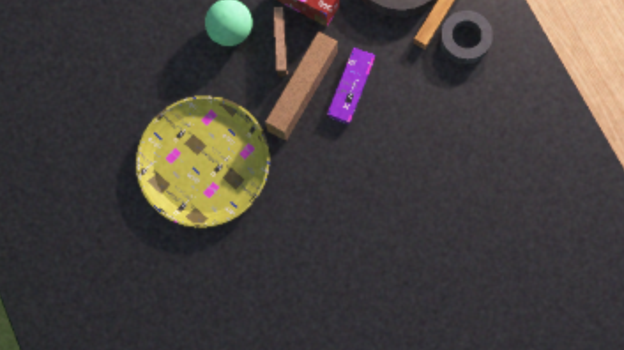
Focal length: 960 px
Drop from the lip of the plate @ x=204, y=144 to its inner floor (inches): 0.5
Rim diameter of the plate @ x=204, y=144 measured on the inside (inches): 5.3
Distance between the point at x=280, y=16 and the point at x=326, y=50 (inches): 2.7
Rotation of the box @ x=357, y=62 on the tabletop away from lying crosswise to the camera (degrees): 69
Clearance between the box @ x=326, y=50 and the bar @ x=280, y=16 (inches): 0.5
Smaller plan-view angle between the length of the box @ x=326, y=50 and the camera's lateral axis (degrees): 61
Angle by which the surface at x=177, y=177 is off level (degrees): 0
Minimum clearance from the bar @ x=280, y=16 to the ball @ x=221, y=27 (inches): 1.0
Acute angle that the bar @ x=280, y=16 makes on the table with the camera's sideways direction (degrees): 87
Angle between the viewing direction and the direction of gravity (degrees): 11
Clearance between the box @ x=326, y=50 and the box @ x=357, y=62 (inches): 0.6
